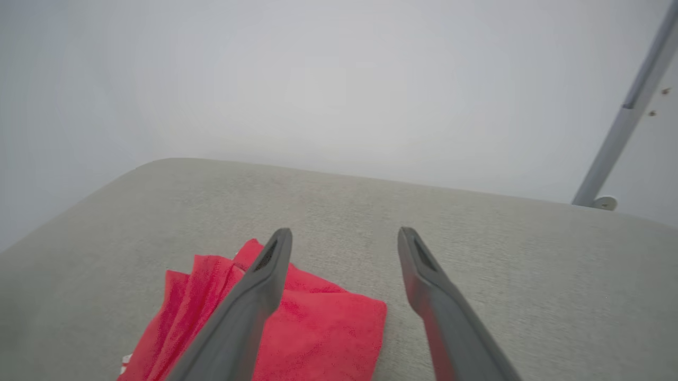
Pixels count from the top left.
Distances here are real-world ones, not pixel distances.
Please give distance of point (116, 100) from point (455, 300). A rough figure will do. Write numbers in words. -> one hundred seven centimetres
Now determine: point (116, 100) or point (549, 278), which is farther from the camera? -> point (116, 100)
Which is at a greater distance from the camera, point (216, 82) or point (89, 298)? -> point (216, 82)
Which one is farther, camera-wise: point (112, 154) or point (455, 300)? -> point (112, 154)
